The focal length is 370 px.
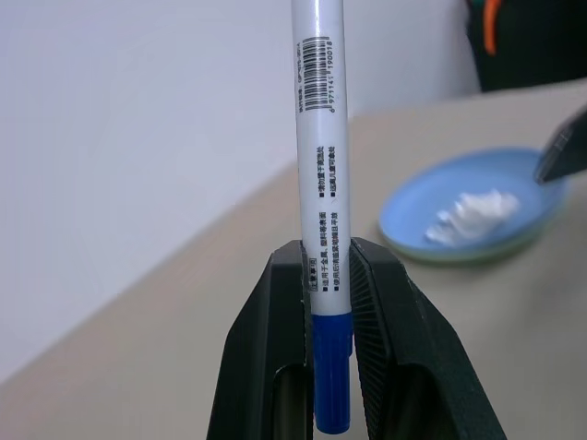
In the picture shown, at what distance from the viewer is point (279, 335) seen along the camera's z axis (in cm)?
6.2

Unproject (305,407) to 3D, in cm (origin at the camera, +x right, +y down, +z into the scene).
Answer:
(0.2, 3.2, 6.1)

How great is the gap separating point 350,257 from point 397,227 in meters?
0.31

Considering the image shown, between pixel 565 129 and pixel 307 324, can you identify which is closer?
pixel 307 324

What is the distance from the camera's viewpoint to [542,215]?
303 mm

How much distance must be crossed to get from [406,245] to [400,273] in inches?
11.30

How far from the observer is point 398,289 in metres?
0.07

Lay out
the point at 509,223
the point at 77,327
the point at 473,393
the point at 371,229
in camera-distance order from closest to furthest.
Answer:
the point at 473,393
the point at 509,223
the point at 371,229
the point at 77,327

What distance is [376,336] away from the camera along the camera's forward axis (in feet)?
0.21

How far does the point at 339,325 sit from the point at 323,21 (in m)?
0.07

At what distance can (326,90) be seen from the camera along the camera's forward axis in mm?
87

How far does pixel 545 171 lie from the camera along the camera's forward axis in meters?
0.17

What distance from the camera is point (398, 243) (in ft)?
1.17

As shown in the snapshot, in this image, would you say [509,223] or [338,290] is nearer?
[338,290]

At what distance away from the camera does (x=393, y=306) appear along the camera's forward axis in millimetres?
66

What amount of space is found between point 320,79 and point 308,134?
1.3cm

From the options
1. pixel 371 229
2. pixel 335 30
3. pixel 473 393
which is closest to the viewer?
pixel 473 393

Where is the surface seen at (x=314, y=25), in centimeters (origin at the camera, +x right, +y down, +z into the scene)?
(0.5, -4.7, 8.7)

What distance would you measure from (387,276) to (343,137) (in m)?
0.04

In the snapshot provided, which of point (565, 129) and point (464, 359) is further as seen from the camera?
point (565, 129)

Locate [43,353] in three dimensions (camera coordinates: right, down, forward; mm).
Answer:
(-353, 190, 510)

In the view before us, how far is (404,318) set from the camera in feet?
0.21
